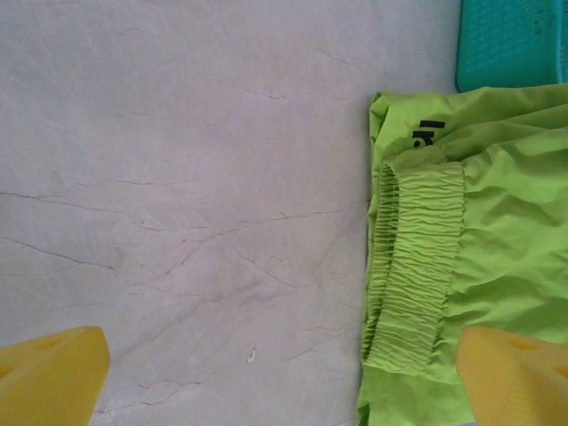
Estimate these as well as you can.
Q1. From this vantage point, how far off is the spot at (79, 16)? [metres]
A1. 0.153 metres

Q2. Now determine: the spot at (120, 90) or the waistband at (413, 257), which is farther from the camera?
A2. the waistband at (413, 257)

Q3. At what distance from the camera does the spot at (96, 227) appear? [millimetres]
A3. 160 millimetres

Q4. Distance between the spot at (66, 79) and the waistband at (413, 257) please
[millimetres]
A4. 255 millimetres

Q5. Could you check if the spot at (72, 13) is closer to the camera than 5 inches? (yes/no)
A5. no

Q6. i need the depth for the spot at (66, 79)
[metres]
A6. 0.151 metres

